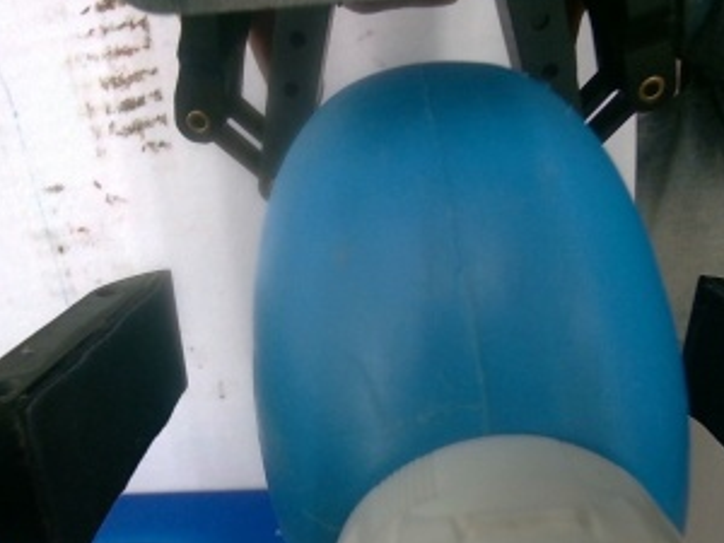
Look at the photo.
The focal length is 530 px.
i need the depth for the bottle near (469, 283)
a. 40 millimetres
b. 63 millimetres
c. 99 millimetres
b

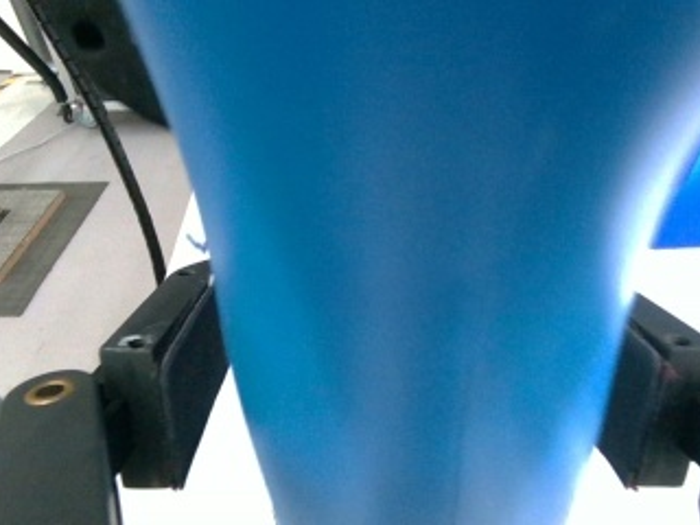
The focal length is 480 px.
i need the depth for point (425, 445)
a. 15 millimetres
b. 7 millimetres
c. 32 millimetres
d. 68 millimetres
d

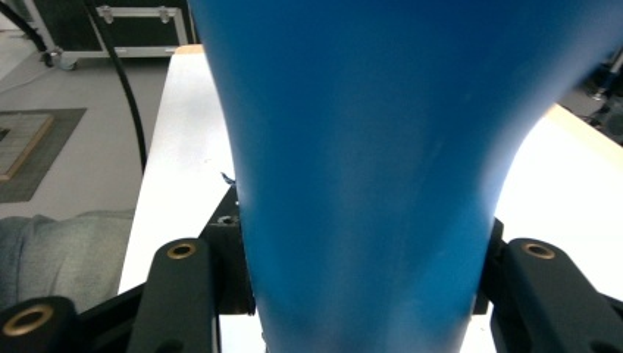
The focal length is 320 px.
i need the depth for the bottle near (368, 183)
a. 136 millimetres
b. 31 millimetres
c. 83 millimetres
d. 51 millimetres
d

